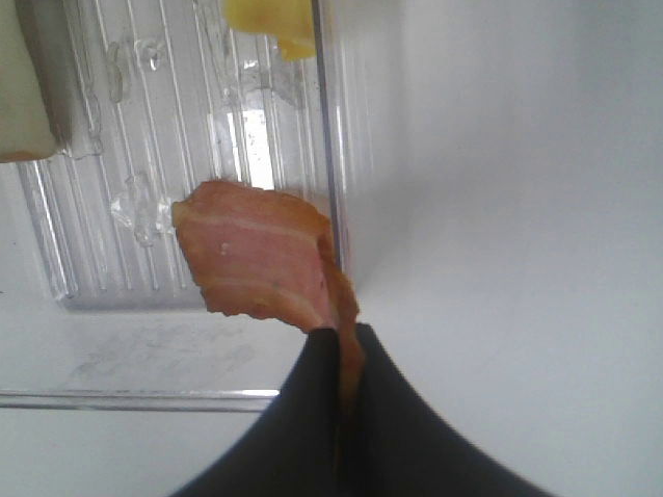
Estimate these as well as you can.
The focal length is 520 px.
### So which is further, the spot at (294, 331) or the spot at (418, 137)?
The spot at (294, 331).

### Can you tell how far the spot at (180, 119) is from the camera? No need to be exact.
Approximately 180 mm.

### How much distance separates the camera from the spot at (527, 355)? No need to be exact.
Approximately 188 mm.

### Compared to the spot at (366, 60), how much farther from the lens is the spot at (597, 403)? No need to be exact.
Approximately 26 mm.

### Need depth of the spot at (294, 159) from the camera. No need to be exact.
Approximately 178 mm.

### What is the distance between the spot at (418, 137) and the spot at (597, 403), measured point to point? No need to be exact.
Approximately 115 mm.

### Measure the spot at (366, 60) to the spot at (527, 355), straight line. No need to be exact.
Approximately 117 mm.

